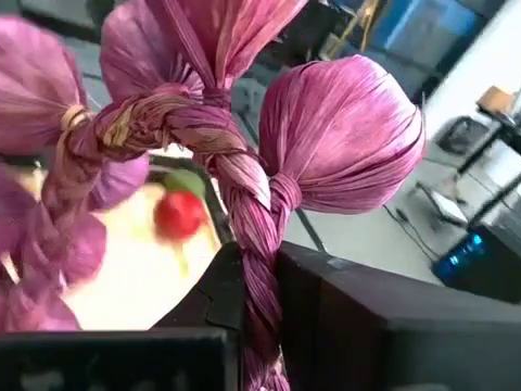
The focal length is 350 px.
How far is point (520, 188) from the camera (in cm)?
288.8
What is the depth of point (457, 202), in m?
3.587
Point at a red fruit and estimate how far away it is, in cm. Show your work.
Location: (178, 213)
Edges: (154, 216), (205, 216)
Size in pixels = 205 - 154 = 51 px
Real size: about 8.4 cm
Depth = focal length * real size / size in pixels = 350 * 8.4 / 51 = 57.6 cm
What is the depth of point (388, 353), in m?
0.039
